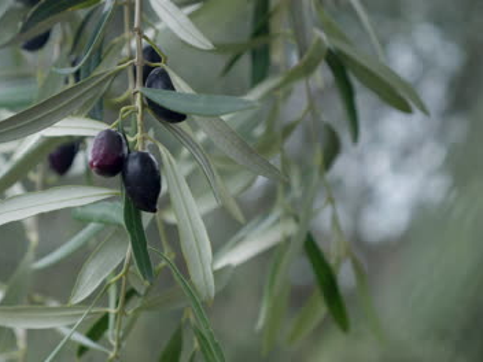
- I'd like the real length of the dark purple olive located at [142, 181], please. Answer in cm. Digits only.
= 2.0
- Does the dark purple olive located at [142, 181] measure less than 3 centimeters from side to side?
= Yes.
- Distance between the narrow green leaf located at [26, 206] and the dark purple olive located at [142, 181] please
Answer in cm. Digits only.
= 5.1
